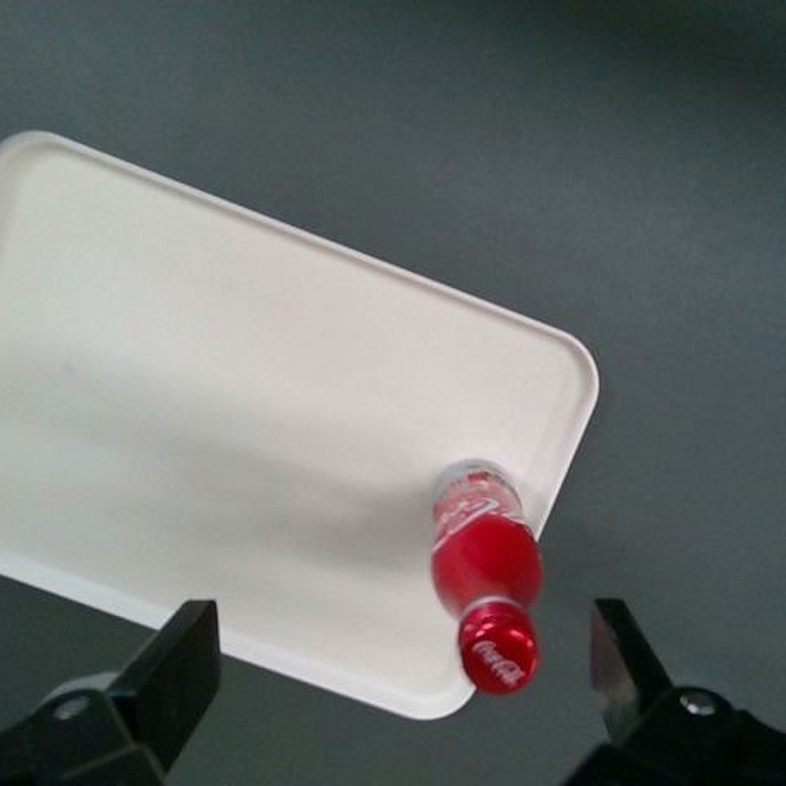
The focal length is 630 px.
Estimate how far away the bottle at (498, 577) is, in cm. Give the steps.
Actual size ≈ 4.7 cm
Edge pixels: (433, 577), (541, 577)
Size in pixels = 541 − 433 = 108 px
Distance from the camera = focal length × actual size ÷ size in pixels = 630 × 4.7 ÷ 108 = 27.4 cm
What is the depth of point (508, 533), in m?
0.279
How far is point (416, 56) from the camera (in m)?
0.350
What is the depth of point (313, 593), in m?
0.392
